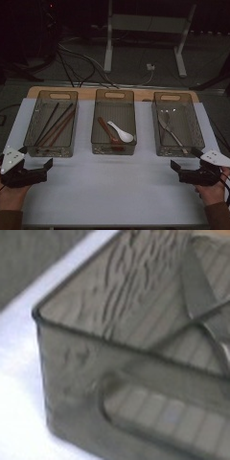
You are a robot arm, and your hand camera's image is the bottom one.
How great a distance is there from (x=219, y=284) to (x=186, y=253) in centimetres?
5.2

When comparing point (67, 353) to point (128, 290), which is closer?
point (67, 353)

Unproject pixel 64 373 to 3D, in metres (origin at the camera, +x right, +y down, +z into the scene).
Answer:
(-0.022, 0.012, 0.172)

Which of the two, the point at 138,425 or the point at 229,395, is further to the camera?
the point at 138,425

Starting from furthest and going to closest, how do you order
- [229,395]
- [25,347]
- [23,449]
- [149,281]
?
[149,281] > [25,347] > [23,449] > [229,395]

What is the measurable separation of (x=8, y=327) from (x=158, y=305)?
10.9cm

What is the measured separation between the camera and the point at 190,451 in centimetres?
16.9

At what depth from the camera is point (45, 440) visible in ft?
0.68

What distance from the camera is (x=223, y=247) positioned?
14.55 inches

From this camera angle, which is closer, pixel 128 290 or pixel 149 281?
pixel 128 290

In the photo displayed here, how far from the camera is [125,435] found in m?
0.18

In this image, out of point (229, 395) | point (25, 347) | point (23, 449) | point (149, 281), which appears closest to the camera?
point (229, 395)

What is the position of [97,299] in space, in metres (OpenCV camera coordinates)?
(-0.010, -0.024, 0.220)

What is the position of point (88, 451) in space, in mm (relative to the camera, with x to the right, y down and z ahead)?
(-14, 53, 201)

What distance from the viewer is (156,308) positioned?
0.30 meters

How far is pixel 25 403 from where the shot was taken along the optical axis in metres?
0.23

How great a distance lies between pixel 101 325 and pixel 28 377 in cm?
5.4

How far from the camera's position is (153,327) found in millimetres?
281

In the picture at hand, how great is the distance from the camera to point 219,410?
0.481 feet

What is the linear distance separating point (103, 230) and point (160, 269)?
0.11 meters

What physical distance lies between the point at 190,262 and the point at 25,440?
0.21 metres

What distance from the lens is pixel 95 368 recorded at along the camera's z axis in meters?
0.16

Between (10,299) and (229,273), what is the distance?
17.1cm
